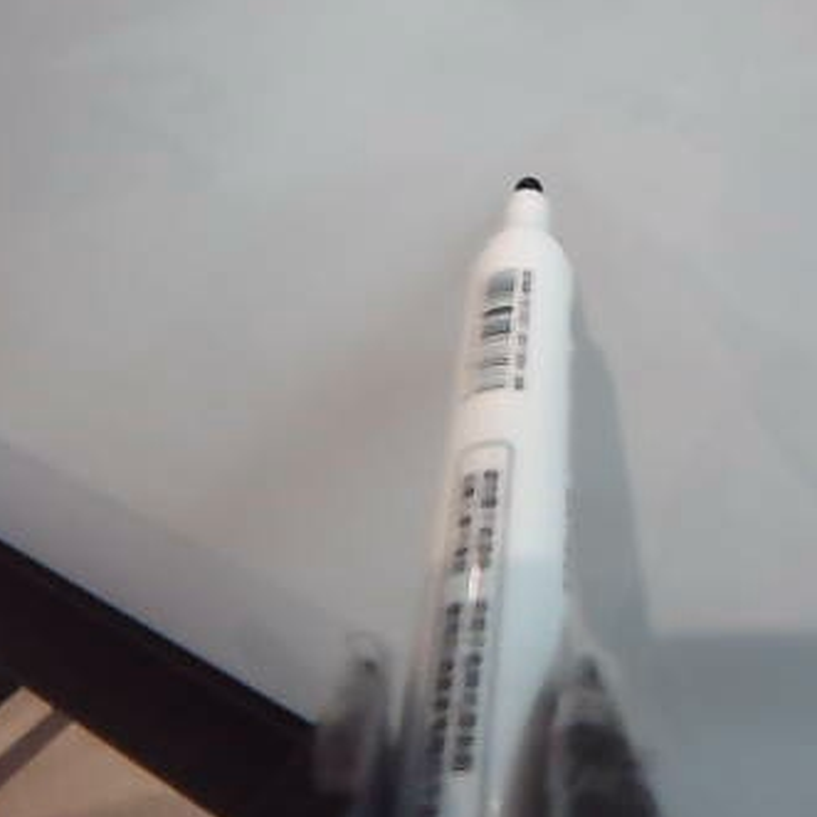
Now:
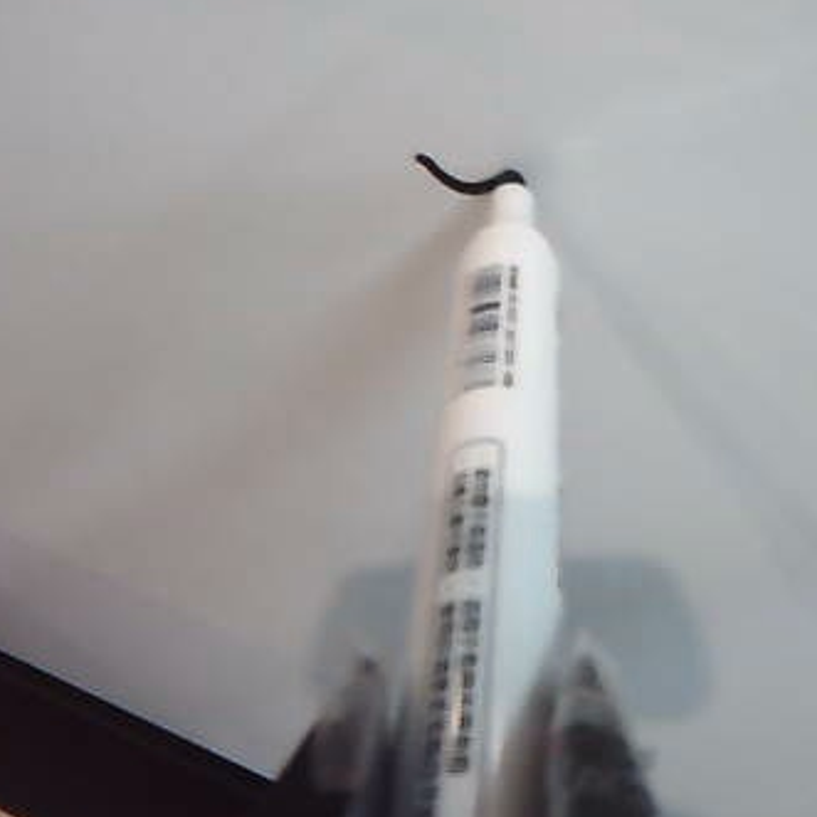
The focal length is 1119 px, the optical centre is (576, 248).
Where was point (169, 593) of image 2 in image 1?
hidden
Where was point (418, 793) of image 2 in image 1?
on the gripper
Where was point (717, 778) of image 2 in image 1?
out of view
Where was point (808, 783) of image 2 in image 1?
out of view
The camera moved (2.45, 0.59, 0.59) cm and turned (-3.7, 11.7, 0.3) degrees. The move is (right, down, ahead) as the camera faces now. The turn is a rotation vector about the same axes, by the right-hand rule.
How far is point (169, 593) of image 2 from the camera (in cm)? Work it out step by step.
In image 1: hidden, so can't triangulate
Estimated depth: about 29.1 cm
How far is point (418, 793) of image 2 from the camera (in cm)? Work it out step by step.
In image 1: it moves with the camera, so can't triangulate
Estimated depth: about 7.9 cm
